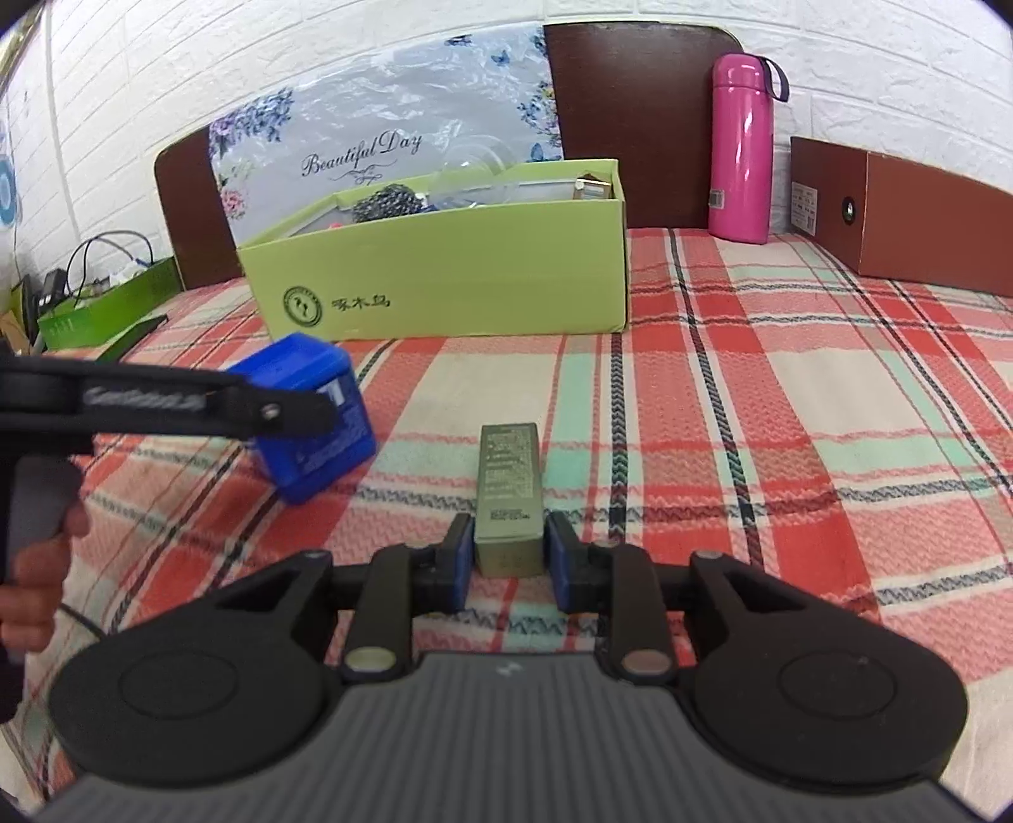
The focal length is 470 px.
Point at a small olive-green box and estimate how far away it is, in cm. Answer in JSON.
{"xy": [509, 497], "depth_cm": 14.1}
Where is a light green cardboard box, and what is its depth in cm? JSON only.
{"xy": [442, 278], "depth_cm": 29.0}
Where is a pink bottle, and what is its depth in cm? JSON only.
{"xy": [741, 148], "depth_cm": 35.5}
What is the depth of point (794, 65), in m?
0.35
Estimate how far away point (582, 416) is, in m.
0.23
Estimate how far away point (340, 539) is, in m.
0.18
